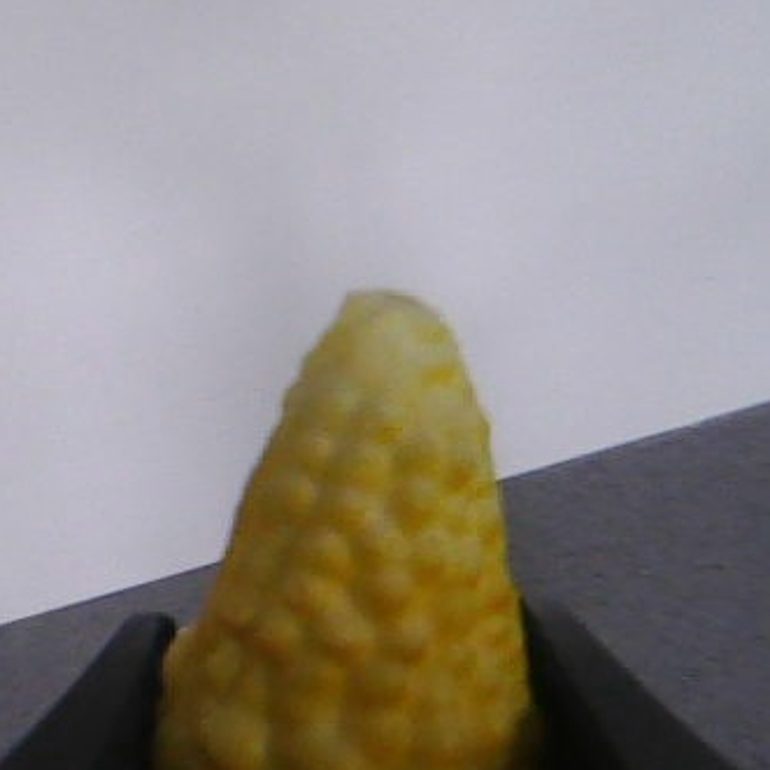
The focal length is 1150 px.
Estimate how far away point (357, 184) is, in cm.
47.7
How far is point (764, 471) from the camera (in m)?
0.61
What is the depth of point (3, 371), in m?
0.51
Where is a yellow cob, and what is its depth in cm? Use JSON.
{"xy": [347, 717], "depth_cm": 9.1}
